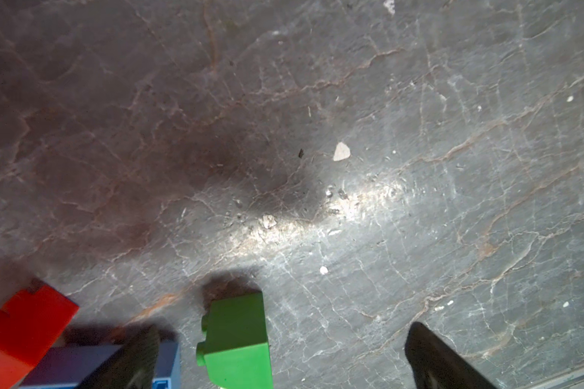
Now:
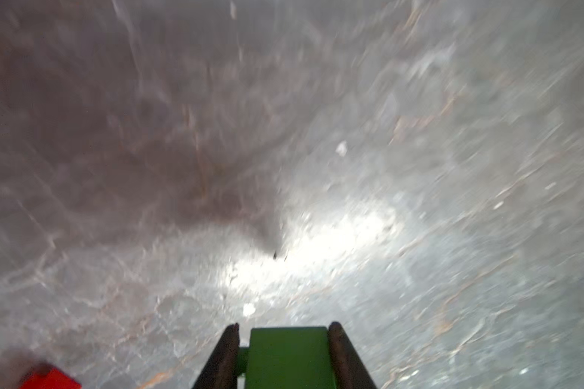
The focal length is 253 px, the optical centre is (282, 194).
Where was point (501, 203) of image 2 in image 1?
[574, 96]
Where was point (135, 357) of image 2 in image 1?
[139, 275]
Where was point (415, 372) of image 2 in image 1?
[451, 302]
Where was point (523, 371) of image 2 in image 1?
[566, 304]
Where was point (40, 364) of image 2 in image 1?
[28, 280]
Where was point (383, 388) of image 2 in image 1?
[415, 318]
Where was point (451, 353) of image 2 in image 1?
[492, 282]
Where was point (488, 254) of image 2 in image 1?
[549, 163]
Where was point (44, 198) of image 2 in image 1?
[8, 60]
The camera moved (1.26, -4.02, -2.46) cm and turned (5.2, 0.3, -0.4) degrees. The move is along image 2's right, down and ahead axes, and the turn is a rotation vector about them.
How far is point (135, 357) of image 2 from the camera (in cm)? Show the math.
Same point in image 1: (139, 275)
Lens distortion: small, but non-square pixels can throw off triangulation
Estimated depth ≈ 14.8 cm
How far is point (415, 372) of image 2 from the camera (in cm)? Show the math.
Same point in image 1: (451, 302)
Lens distortion: small, but non-square pixels can throw off triangulation
Estimated depth ≈ 18.6 cm
